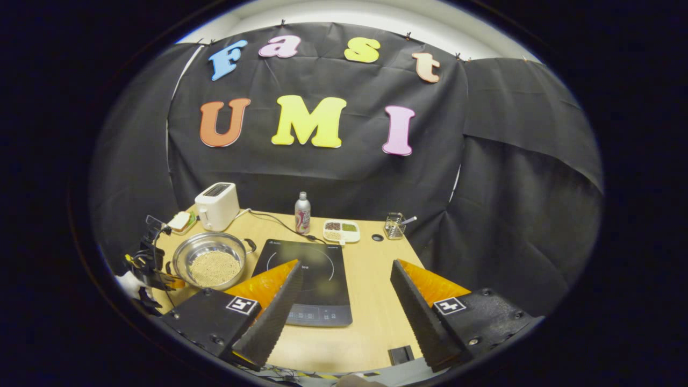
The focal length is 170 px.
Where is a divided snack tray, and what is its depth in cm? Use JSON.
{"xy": [335, 234], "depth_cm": 72.6}
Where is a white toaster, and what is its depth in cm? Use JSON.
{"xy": [218, 200], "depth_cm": 56.8}
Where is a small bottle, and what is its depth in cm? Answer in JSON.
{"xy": [302, 208], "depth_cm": 66.6}
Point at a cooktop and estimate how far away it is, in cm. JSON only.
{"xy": [321, 309], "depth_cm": 33.0}
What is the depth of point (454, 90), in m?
0.72
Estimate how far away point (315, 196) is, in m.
0.94
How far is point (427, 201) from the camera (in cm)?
96.7
